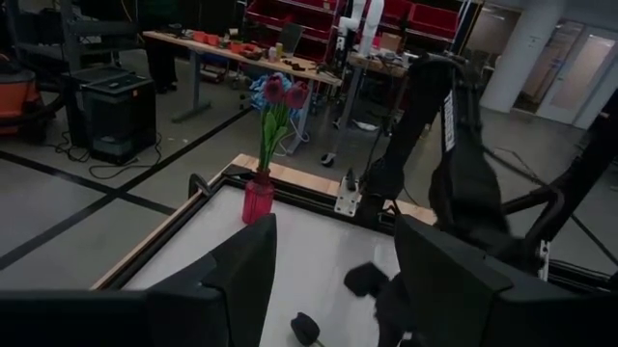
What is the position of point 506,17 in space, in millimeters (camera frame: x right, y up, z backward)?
(3111, 2531, -4927)

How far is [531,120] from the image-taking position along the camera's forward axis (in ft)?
18.398

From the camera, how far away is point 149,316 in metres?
0.036

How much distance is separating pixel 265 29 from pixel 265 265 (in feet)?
12.445

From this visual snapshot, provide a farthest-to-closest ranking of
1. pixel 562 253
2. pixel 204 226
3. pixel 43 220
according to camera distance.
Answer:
1. pixel 562 253
2. pixel 43 220
3. pixel 204 226

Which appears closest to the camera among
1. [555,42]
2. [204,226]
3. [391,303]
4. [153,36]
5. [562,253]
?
[391,303]

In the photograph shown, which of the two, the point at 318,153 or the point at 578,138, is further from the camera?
the point at 578,138

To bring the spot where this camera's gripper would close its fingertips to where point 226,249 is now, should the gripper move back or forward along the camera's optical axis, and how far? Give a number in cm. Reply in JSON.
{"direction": "back", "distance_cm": 3.2}

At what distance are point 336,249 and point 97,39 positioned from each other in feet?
12.919

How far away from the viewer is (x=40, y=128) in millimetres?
2312

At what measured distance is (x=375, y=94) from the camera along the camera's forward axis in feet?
11.751

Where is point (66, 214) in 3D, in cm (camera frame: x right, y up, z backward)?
(-137.1, -21.3, -173.2)

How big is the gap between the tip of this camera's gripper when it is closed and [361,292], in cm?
34.2

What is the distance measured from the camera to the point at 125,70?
8.135 ft

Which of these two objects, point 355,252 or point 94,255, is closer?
point 355,252

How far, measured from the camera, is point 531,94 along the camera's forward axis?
17.677 ft

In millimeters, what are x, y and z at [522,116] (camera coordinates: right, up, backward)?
(3860, 1102, -5649)

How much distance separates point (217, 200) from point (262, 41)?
3155 mm

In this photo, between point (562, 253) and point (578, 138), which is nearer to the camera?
point (562, 253)

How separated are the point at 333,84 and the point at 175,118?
1684 millimetres

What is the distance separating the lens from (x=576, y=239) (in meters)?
2.649

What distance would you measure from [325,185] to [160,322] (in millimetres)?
835

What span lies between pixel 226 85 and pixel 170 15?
133.1cm

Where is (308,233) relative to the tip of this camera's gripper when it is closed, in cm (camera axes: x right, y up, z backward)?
(-1.6, -10.8, -58.2)

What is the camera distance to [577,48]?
493.2 centimetres

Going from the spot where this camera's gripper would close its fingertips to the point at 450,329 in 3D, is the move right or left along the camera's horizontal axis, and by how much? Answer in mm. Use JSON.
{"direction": "right", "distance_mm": 23}

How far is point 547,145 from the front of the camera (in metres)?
4.720
